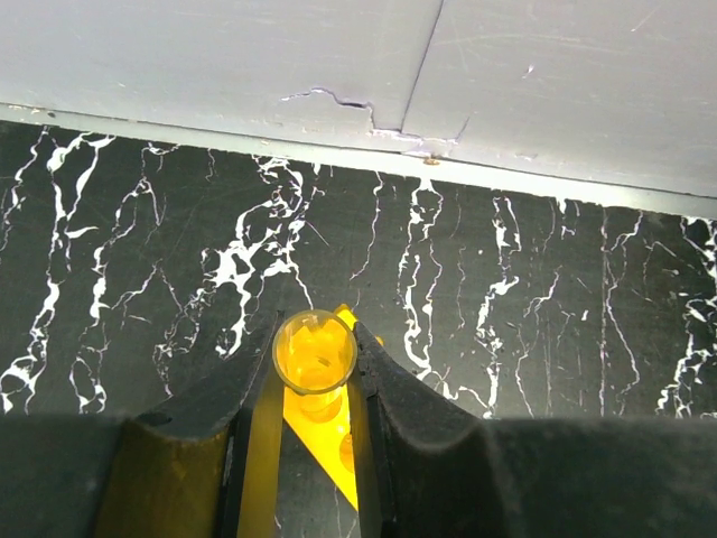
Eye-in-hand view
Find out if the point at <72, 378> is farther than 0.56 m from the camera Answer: No.
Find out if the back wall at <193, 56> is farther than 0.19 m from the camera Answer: Yes.
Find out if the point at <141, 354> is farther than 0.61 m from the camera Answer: No.
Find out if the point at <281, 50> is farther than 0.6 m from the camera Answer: No.
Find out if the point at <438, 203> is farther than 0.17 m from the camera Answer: Yes.
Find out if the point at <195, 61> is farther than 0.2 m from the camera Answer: Yes.
